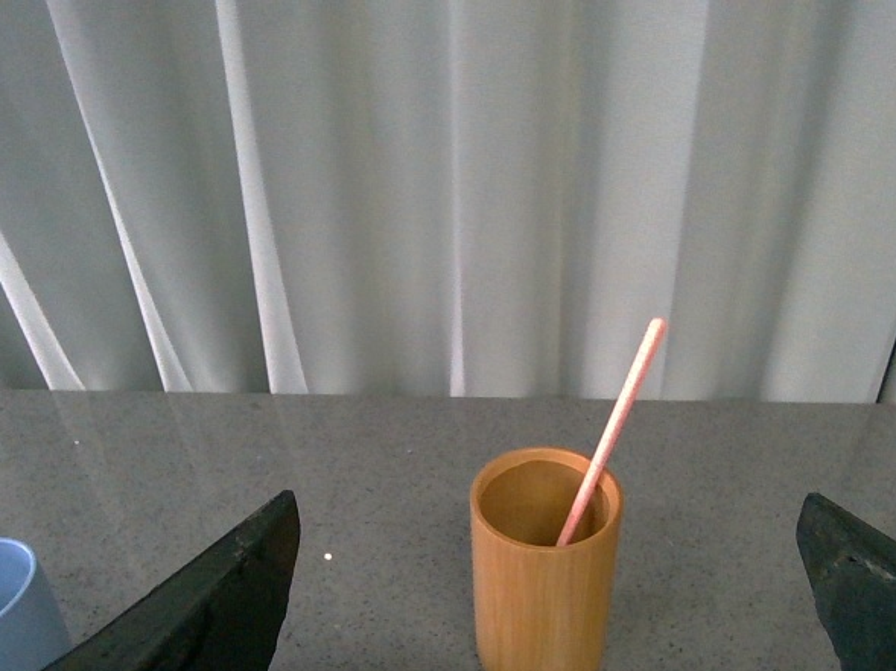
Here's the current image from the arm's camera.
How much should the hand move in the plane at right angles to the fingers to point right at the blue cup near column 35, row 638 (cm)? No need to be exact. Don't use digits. left by twenty-four centimetres; down by twenty-one centimetres
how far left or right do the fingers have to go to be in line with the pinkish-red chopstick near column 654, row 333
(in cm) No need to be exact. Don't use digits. right by eight centimetres
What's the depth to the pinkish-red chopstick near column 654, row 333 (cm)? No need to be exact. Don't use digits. thirty-one centimetres
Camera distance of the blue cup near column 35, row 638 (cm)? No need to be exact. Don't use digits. thirty-one centimetres
